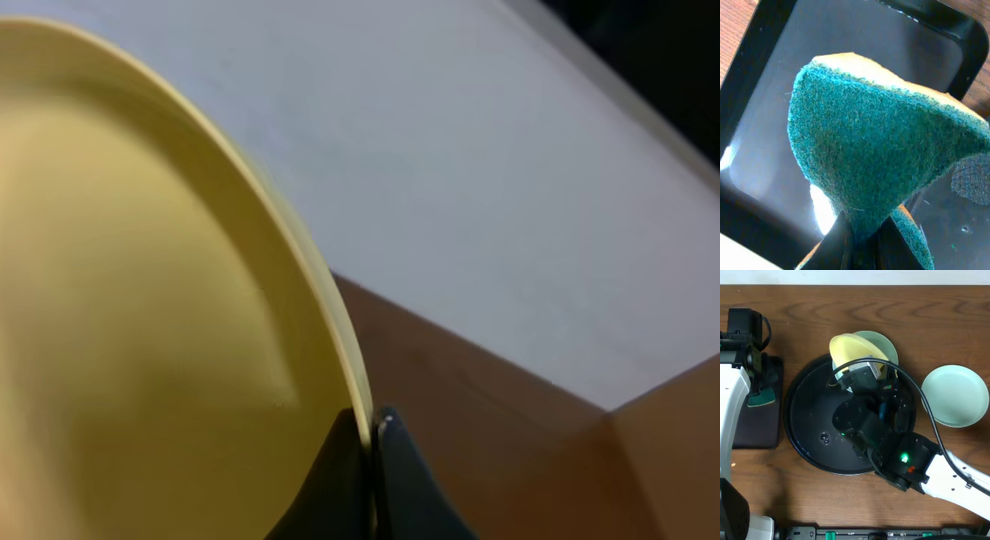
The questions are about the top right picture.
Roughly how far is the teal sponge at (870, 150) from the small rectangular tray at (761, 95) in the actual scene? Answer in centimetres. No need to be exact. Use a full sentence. As the crow flies, the teal sponge at (870, 150) to the small rectangular tray at (761, 95) is 22 cm.
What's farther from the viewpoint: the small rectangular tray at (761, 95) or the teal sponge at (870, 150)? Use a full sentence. For the small rectangular tray at (761, 95) versus the teal sponge at (870, 150), the deeper object is the small rectangular tray.
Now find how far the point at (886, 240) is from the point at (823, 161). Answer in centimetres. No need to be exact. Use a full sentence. Going straight from the point at (823, 161) to the point at (886, 240) covers 3 cm.
